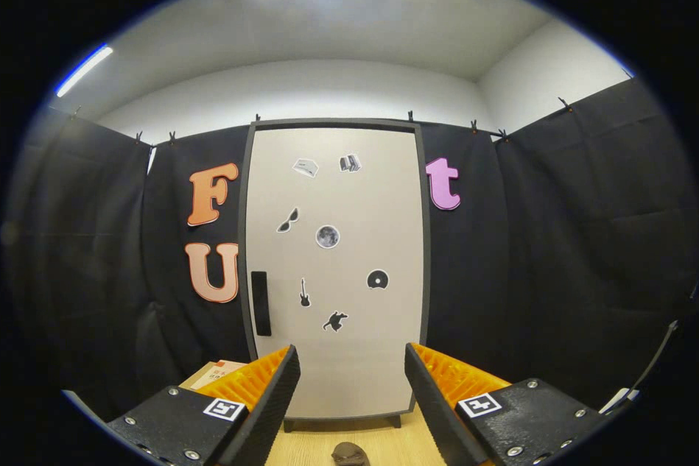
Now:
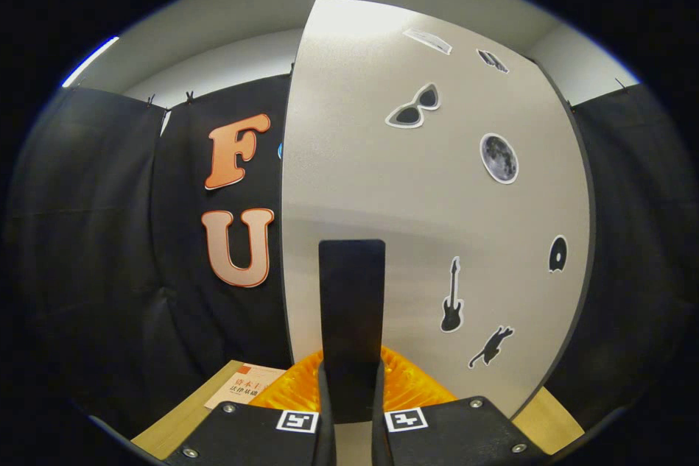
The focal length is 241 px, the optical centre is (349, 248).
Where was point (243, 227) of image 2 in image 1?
[218, 256]
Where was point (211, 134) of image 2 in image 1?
[191, 177]
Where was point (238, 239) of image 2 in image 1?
[214, 266]
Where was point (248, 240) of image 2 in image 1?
[222, 267]
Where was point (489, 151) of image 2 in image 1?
[327, 233]
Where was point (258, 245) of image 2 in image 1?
[229, 271]
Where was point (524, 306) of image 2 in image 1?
[355, 305]
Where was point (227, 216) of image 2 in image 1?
[206, 248]
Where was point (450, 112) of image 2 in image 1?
[309, 217]
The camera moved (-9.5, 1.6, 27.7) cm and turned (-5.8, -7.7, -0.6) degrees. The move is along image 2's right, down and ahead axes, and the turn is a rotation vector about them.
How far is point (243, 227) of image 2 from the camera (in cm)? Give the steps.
Same point in image 1: (218, 256)
Lens distortion: too large to triangulate
Estimated depth ~ 77.4 cm
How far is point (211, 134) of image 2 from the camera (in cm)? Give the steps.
Same point in image 1: (191, 177)
Lens distortion: too large to triangulate
Estimated depth ~ 77.3 cm
